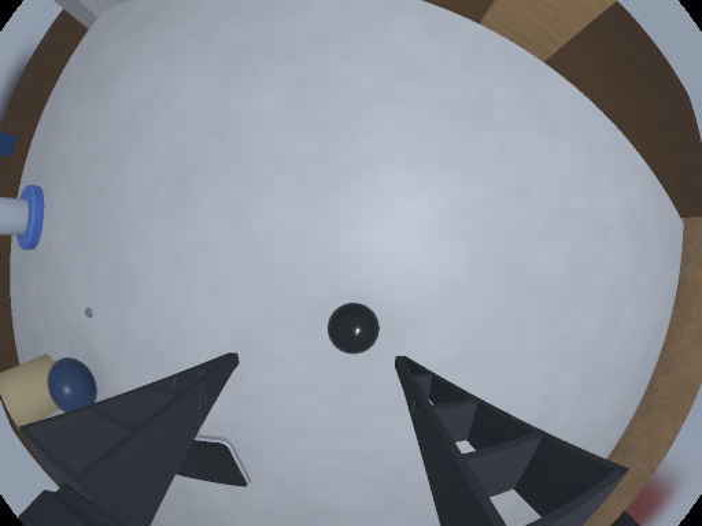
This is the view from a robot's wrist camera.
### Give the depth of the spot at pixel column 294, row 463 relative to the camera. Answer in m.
The depth is 0.189 m.

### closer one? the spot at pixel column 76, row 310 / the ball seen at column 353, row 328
the ball seen at column 353, row 328

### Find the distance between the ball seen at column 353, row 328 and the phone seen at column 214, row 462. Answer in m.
My estimate is 0.210 m.

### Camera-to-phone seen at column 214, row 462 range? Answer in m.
0.179 m, roughly.

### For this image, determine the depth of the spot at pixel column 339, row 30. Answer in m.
It's roughly 0.166 m from the lens.

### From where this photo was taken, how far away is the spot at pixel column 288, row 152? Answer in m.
It's roughly 0.173 m from the lens.

